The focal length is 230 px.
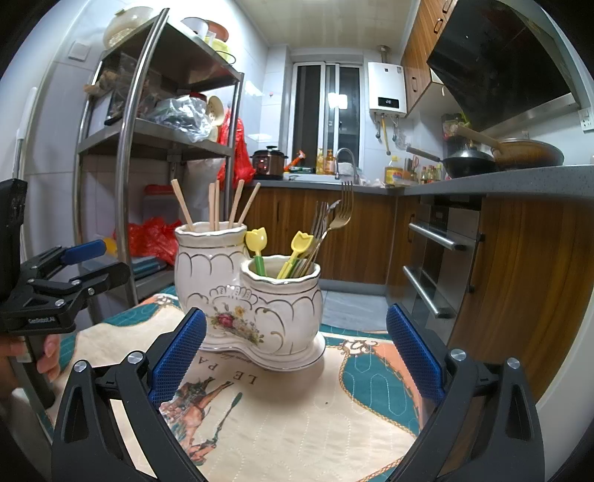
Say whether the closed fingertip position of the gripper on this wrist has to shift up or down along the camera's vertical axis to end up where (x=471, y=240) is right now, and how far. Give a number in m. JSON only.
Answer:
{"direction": "up", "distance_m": 0.049}

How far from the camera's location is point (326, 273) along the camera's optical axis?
1669mm

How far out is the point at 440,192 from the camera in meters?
0.656

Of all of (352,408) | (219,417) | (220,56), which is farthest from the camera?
(220,56)

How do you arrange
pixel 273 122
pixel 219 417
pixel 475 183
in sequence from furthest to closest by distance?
pixel 273 122
pixel 475 183
pixel 219 417

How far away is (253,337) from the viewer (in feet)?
0.704

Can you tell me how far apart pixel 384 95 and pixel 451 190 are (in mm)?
1625

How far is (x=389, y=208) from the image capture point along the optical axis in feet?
4.845

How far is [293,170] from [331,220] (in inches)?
79.16

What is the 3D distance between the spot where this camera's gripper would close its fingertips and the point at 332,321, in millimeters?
1239

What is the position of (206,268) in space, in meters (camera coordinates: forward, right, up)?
(0.213, -0.090, -0.023)

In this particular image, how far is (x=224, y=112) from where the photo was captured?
125.6cm

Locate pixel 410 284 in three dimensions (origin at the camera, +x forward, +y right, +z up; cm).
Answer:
(99.9, 54.7, -18.9)

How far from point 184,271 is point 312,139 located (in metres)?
2.236

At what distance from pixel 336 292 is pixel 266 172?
1.067 m

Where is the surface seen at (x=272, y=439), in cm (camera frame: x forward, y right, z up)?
(14.0, -2.1, -16.4)

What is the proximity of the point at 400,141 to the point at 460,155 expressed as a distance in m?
1.168

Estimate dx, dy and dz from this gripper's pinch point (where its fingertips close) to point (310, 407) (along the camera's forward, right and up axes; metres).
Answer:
(0.051, 0.012, -0.120)

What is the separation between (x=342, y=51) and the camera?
68.47 inches

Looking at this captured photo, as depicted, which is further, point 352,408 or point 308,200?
point 308,200

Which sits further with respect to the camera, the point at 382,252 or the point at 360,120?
the point at 360,120

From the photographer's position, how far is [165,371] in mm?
62

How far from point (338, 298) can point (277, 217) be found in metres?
0.730

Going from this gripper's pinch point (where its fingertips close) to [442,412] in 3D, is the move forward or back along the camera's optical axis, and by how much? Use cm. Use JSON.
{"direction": "back", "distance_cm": 9.1}

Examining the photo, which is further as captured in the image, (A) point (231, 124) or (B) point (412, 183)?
(B) point (412, 183)

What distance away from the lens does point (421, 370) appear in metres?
0.067

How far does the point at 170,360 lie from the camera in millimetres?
67
